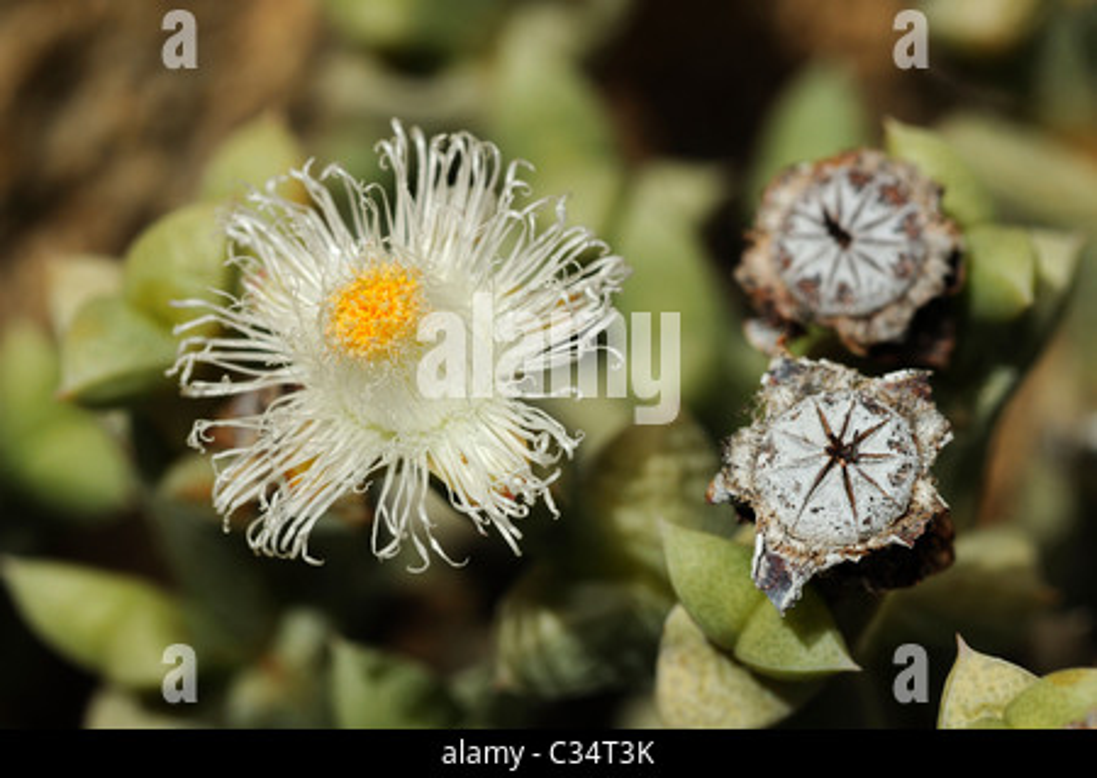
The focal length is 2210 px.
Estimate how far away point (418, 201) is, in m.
0.09
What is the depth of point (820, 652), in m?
0.08
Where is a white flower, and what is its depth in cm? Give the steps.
Pixel: (379, 345)
Opposite edges: (223, 515), (559, 203)
Apparent size = sqrt((559 - 223)**2 + (515 - 203)**2) = 459 px
Actual size ~ 1.8 cm
Depth = focal length * actual size / apparent size = 2210 * 1.8 / 459 = 8.7 cm
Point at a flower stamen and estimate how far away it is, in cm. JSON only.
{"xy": [376, 310], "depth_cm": 8.6}
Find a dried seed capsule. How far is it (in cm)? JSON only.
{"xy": [832, 469], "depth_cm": 7.9}
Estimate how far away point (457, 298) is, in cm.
8.9
